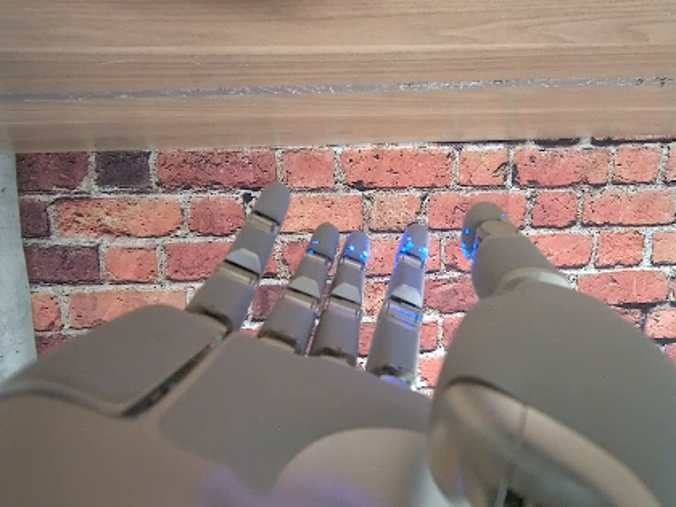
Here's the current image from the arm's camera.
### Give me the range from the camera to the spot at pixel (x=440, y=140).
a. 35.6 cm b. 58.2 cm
b

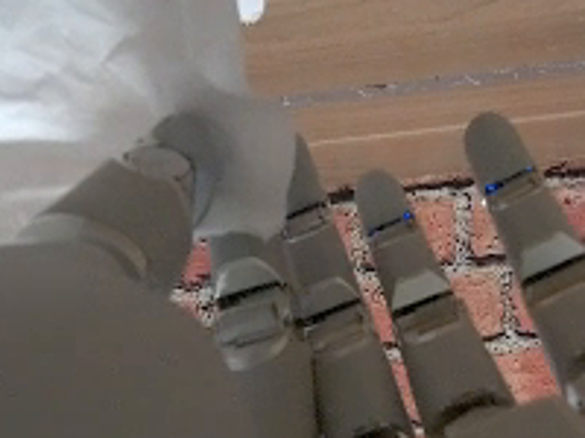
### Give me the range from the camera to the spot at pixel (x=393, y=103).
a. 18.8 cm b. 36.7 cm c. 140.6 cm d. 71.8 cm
b

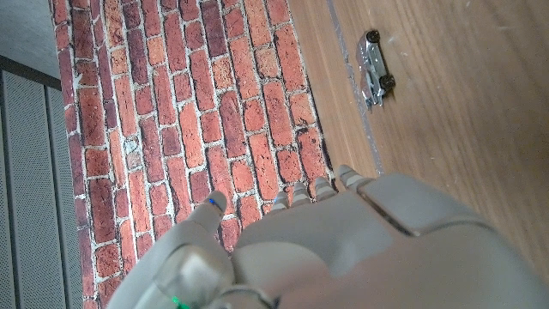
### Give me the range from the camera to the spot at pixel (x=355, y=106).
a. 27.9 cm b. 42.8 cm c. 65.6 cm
a

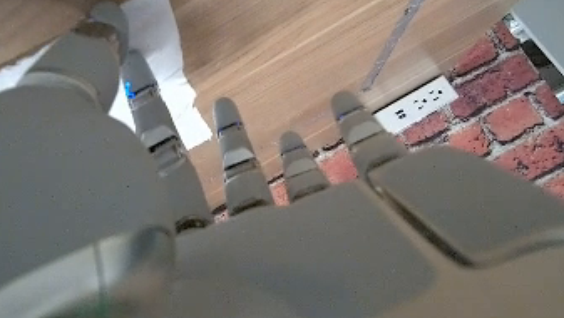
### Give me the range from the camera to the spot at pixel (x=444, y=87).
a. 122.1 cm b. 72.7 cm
b

